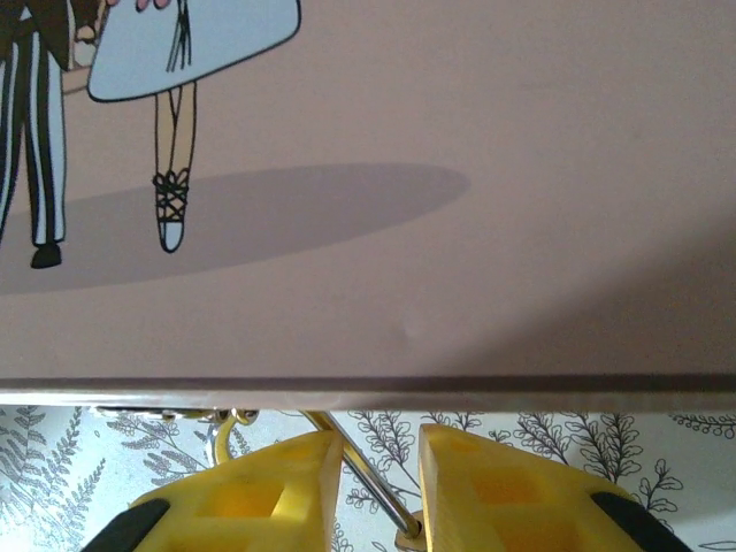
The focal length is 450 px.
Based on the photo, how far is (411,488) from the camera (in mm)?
127

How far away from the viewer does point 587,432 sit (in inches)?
4.45

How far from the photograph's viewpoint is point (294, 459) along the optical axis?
75mm

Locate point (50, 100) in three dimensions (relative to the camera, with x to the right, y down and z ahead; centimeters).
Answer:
(-4.9, -2.7, 6.8)

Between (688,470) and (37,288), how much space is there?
0.450ft

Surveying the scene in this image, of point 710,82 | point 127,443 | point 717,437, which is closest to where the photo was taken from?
point 710,82

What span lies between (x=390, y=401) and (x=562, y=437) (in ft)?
0.29

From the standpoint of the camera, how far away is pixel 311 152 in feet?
0.16

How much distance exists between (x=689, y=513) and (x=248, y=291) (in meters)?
0.12

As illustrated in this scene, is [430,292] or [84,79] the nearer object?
[430,292]

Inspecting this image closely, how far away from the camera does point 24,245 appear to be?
6.6 centimetres

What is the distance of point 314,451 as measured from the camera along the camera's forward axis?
0.254 ft

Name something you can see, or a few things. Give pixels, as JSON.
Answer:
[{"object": "padlock", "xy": [358, 474]}]

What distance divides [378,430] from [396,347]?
9.6 cm

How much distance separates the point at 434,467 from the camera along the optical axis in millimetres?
72

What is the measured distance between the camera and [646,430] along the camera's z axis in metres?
0.11

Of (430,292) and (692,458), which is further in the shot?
(692,458)

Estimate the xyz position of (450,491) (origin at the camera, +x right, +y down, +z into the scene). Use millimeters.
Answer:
(11, 31, 64)
